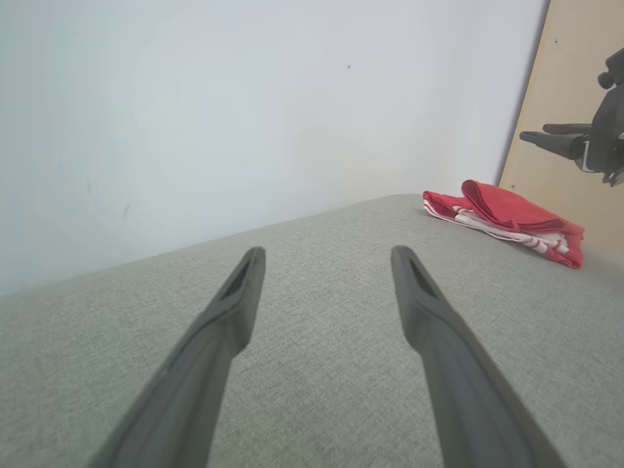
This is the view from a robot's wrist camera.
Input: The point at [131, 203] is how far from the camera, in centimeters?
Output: Roughly 40.6 centimeters.
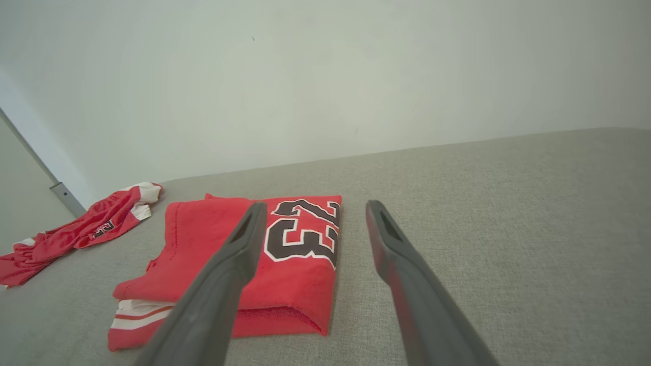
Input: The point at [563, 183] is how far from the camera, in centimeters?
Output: Roughly 24.9 centimeters.
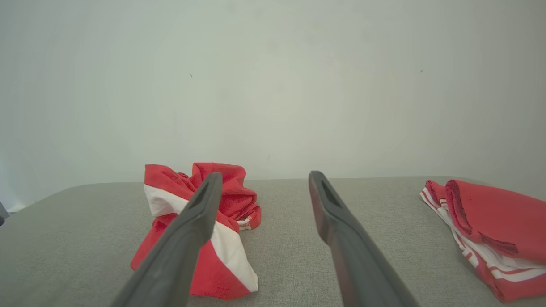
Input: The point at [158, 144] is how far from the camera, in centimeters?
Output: Roughly 68.1 centimeters.
